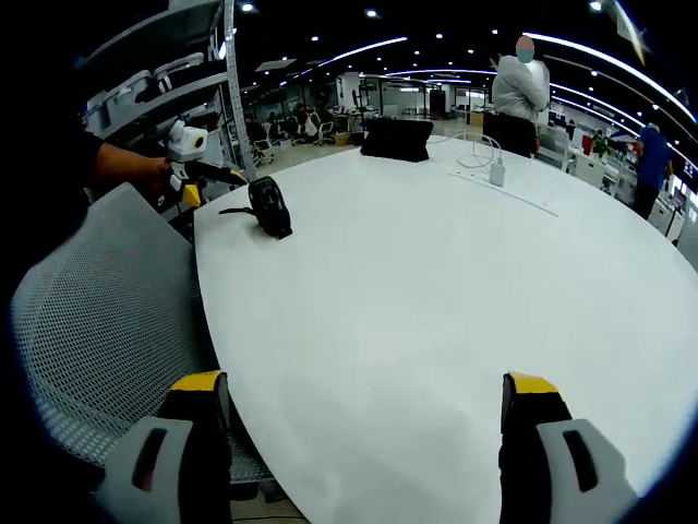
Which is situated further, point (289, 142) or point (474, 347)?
point (289, 142)

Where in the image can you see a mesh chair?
(98, 328)

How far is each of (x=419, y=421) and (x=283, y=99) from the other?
6.469m

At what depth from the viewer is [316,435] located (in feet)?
0.455

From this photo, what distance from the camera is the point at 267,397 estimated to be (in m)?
0.163

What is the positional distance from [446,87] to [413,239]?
651.1cm

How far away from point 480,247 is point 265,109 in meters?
6.169

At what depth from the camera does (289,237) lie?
1.159 feet

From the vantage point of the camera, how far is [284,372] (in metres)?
0.182

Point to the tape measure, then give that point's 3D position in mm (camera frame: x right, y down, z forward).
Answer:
[269,206], at (-136, -95, 332)

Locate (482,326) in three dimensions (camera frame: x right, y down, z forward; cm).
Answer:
(12.1, 5.7, 19.7)

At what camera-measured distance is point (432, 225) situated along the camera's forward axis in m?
0.342

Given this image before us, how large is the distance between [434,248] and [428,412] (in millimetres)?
209

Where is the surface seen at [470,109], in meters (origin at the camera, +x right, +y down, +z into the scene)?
(2.878, -4.036, 4.374)

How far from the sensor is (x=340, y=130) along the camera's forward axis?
4452 millimetres

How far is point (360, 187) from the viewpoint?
0.488 meters

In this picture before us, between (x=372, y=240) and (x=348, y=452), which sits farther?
(x=372, y=240)

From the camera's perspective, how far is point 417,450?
0.405ft

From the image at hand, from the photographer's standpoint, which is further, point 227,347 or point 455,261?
point 455,261
